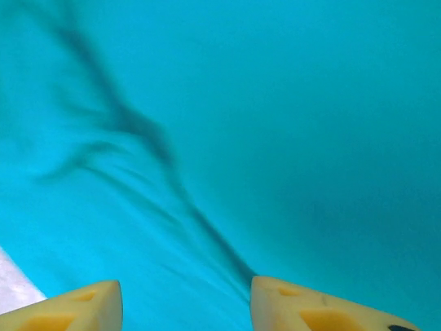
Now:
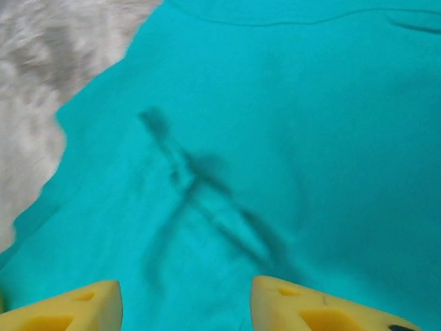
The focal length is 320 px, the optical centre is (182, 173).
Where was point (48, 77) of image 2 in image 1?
out of view
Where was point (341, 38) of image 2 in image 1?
out of view
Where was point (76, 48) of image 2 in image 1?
out of view
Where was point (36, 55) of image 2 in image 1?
out of view
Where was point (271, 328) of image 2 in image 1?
on the gripper
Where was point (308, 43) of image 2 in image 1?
out of view
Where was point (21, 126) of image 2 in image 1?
out of view
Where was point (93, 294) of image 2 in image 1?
on the gripper
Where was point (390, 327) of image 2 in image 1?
on the gripper
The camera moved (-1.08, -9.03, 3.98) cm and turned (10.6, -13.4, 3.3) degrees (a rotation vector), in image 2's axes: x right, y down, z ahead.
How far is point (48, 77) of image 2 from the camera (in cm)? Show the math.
Same point in image 1: out of view, so can't triangulate
Depth by eye ≈ 29.8 cm
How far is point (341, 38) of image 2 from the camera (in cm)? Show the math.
Same point in image 1: out of view, so can't triangulate
Depth by eye ≈ 16.5 cm
